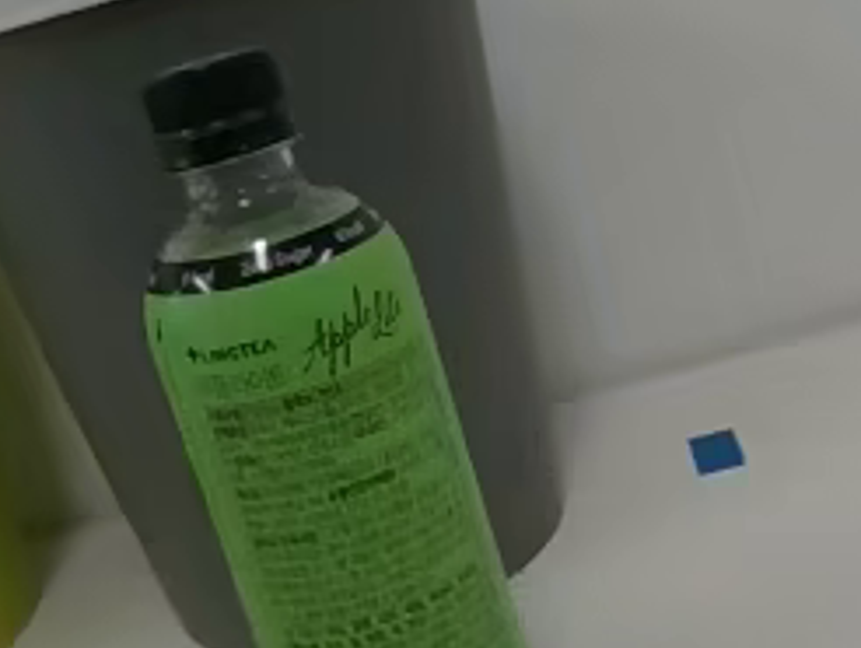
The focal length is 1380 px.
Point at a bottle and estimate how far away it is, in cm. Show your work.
Pixel: (306, 373)
Endpoints: (213, 513), (459, 431)
Size in the image = sqrt((459 - 213)**2 + (513 - 431)**2) = 259 px
Real size ~ 5.9 cm
Depth = focal length * real size / size in the image = 1380 * 5.9 / 259 = 31.4 cm
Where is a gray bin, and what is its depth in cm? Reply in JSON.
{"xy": [386, 71], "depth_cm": 42.3}
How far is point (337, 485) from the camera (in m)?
0.304
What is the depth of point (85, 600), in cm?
57.0
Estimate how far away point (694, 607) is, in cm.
44.1
